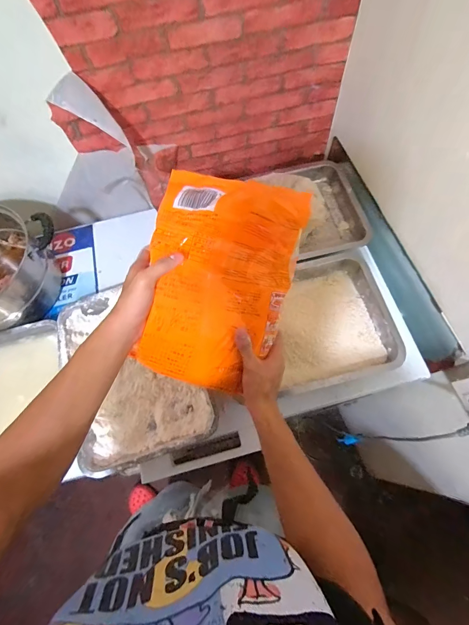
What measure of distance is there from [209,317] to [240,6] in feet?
1.796

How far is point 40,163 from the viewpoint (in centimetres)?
72.5

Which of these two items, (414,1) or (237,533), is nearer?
(237,533)

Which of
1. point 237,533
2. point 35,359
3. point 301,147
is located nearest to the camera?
point 237,533

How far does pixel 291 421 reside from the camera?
1.409m

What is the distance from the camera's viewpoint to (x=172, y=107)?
64.5 centimetres

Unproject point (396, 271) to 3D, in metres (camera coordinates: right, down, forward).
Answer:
(0.357, -0.090, 0.675)

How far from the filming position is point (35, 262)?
62.1 centimetres

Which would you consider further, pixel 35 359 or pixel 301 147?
pixel 301 147

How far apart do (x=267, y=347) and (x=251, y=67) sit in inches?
22.08

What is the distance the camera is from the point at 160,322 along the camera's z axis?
0.412m

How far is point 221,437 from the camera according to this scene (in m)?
0.604

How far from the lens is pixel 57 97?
0.582 m

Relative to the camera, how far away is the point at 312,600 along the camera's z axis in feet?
0.850

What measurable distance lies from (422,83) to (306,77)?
0.269 meters

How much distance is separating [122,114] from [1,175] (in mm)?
320

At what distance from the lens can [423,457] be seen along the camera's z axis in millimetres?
804

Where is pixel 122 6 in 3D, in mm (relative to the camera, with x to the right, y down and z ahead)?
(-177, -482, 483)

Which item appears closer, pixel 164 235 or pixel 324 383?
pixel 164 235

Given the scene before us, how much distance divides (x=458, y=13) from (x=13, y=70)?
728 millimetres

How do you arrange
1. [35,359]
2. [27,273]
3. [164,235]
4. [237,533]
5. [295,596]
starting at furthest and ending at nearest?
[35,359]
[27,273]
[164,235]
[237,533]
[295,596]

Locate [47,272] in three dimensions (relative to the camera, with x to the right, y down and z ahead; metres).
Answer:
(-0.401, -0.087, 0.659)

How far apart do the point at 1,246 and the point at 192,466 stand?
2.167 feet
